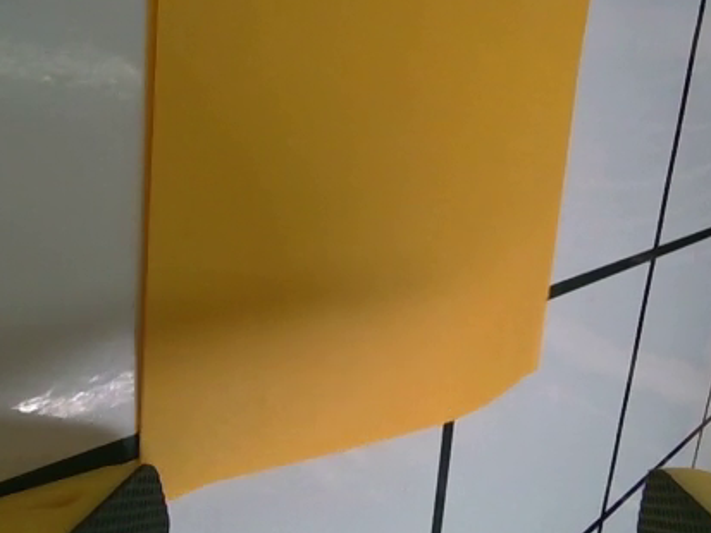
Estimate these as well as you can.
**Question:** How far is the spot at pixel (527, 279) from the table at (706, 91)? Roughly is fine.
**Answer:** I get 4 inches.

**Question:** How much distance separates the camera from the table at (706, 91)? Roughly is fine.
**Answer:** Its depth is about 8 inches.

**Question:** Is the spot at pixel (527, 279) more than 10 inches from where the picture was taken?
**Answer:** No

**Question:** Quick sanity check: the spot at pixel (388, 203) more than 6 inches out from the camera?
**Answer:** No

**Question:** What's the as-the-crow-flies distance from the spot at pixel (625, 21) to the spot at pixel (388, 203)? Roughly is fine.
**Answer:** 3 inches or so.

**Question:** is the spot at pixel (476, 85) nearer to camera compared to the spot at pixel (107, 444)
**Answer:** No

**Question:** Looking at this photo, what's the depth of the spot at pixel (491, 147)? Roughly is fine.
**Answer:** Approximately 5 inches.

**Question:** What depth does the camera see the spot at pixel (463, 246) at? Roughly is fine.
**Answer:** The camera is 5 inches from the spot at pixel (463, 246).

